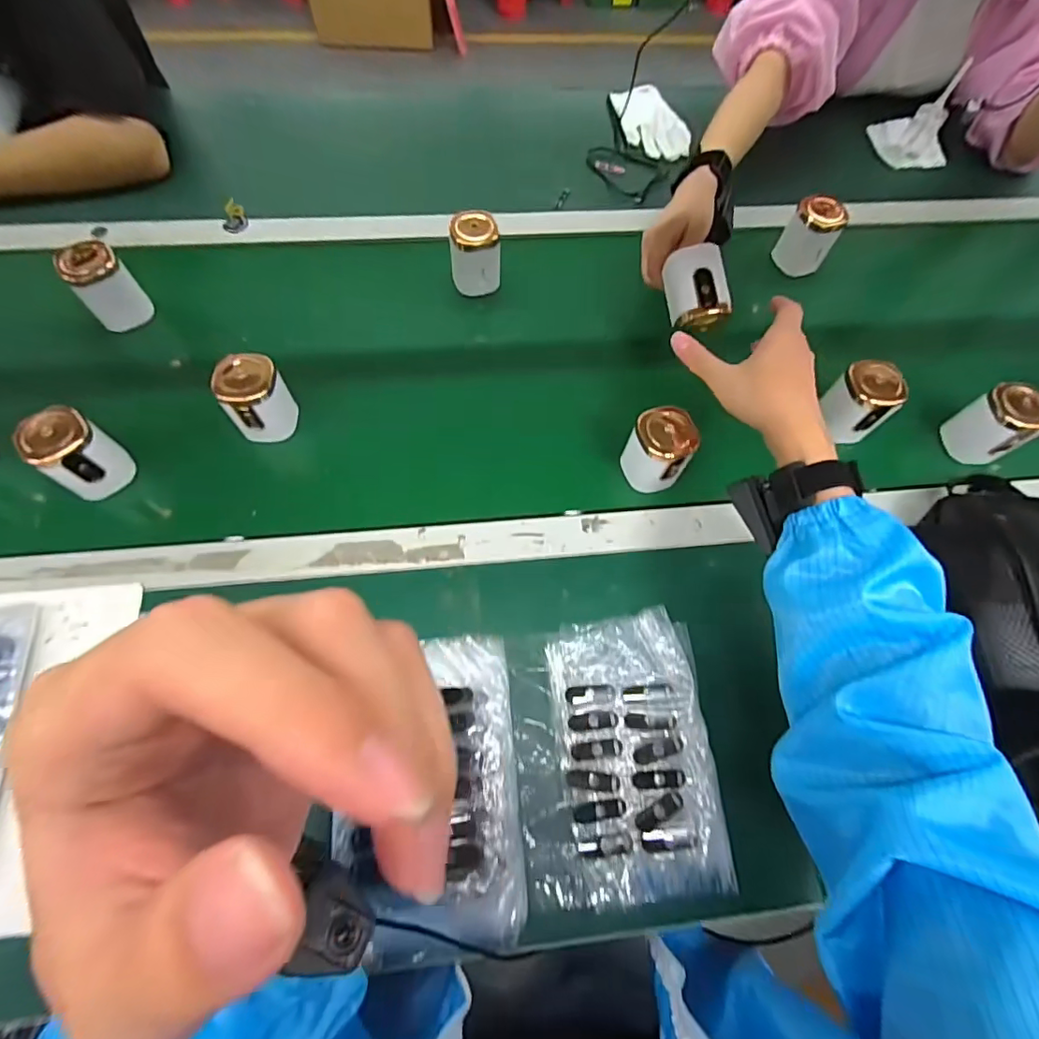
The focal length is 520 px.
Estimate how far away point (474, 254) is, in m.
0.590
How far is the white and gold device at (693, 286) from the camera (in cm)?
53.6
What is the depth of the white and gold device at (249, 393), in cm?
51.3
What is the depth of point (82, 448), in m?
0.459
